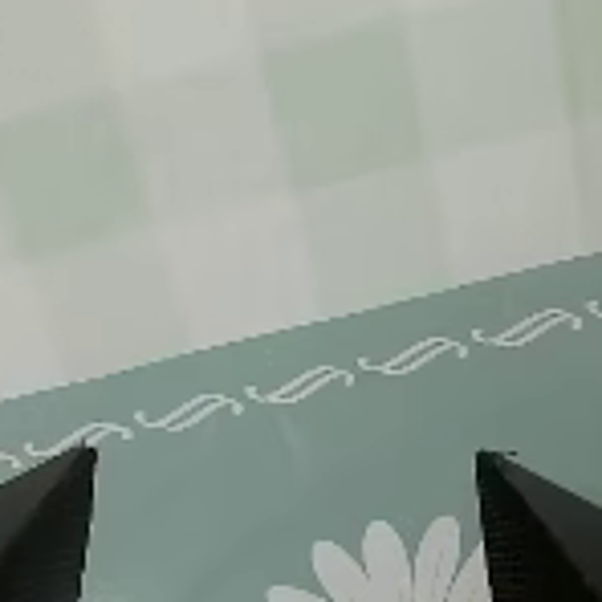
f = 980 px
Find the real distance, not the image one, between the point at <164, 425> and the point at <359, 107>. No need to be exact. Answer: 4 in
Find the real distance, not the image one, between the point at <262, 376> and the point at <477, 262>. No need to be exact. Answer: 3 in
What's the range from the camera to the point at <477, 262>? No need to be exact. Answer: 11 in
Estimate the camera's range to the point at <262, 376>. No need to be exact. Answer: 11 in
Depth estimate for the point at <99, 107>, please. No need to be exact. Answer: 10 in
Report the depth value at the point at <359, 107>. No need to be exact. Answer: 11 in
